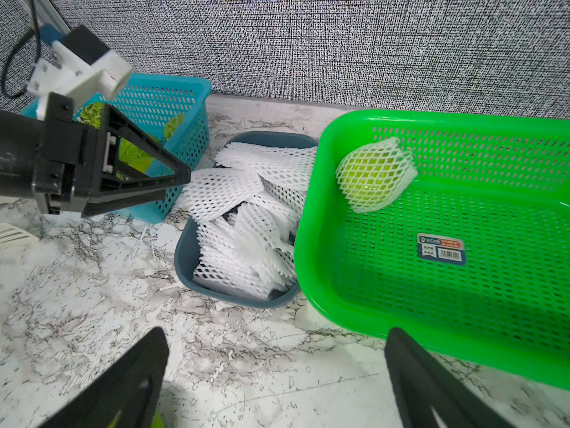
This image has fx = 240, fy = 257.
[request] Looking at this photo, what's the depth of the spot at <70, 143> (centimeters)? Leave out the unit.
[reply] 15.7
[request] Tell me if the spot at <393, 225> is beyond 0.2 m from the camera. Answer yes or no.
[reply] yes
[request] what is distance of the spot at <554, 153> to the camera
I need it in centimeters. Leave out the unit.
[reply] 29.6
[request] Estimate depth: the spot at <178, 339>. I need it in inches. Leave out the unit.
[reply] 12.2
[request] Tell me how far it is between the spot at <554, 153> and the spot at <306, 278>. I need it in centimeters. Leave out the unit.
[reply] 34.0
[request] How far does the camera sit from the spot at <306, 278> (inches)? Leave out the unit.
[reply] 9.1
